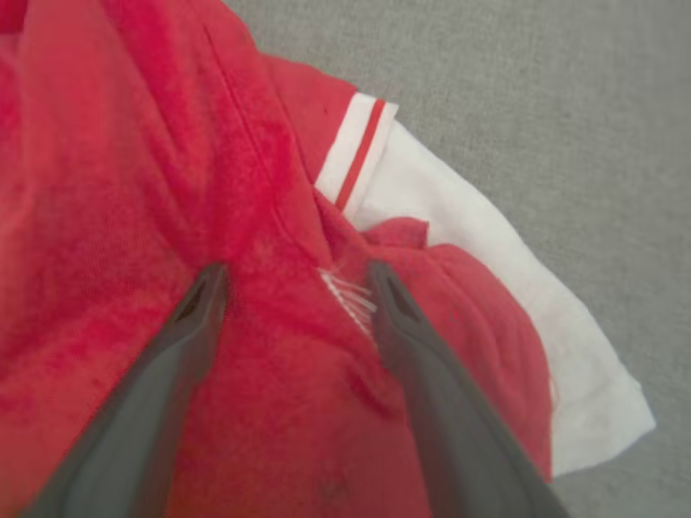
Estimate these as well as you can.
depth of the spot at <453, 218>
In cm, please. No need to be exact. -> 13 centimeters.
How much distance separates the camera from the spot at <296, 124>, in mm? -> 117 millimeters.
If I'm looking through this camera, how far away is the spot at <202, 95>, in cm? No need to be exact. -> 11 centimeters.
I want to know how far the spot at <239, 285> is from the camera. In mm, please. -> 108 millimeters.
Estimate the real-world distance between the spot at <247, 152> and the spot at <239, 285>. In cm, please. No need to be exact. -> 4 centimeters.
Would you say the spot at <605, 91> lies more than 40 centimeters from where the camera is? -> No.
